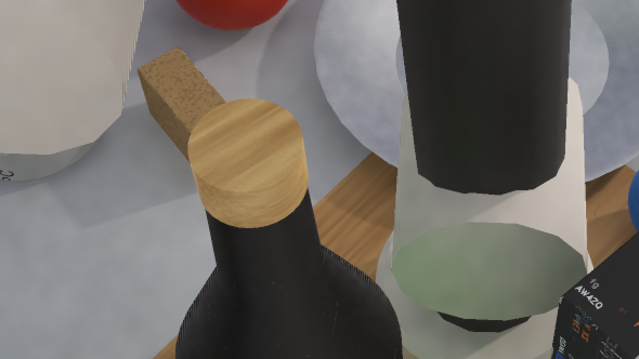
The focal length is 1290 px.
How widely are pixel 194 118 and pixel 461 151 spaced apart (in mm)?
229

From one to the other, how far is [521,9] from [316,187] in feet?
0.95

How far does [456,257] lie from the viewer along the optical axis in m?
0.52

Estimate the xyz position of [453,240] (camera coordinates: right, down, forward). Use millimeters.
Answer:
(53, 24, 506)

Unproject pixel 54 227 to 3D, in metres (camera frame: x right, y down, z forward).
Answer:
(-0.141, 0.026, 0.692)

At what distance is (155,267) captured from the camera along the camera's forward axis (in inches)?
26.49

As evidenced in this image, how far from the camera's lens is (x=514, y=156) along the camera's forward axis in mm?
482

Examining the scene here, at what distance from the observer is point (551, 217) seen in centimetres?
50.0

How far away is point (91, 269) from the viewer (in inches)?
26.58

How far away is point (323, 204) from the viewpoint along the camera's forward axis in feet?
2.24

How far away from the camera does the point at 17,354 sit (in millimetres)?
650

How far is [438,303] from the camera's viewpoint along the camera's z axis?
0.55 metres

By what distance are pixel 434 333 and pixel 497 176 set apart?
0.13 m
